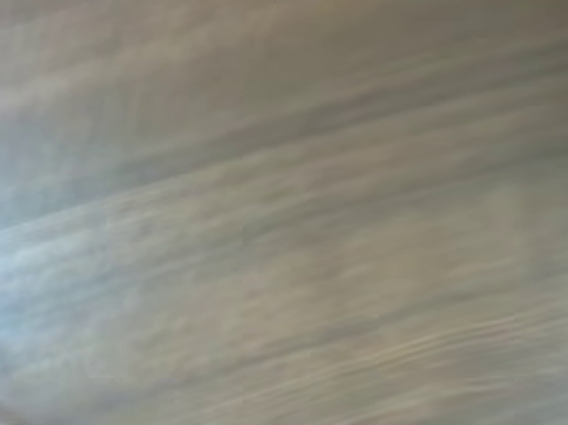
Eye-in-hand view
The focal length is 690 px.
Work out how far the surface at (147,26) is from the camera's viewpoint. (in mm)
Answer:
346 mm
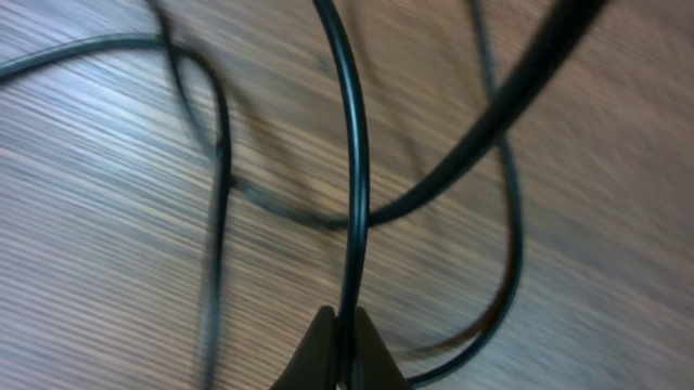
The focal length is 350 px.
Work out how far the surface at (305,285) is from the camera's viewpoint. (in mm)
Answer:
111 mm
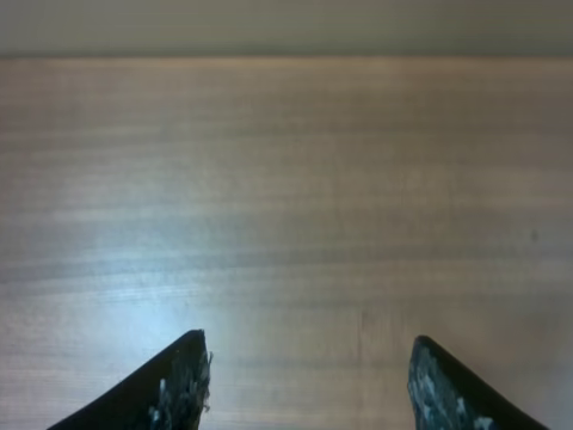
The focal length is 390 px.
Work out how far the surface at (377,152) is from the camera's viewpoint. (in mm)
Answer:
402 mm
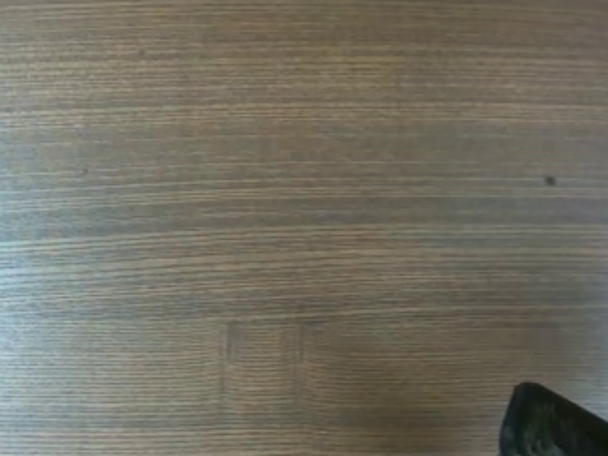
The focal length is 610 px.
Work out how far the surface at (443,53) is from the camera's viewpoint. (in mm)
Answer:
341 mm
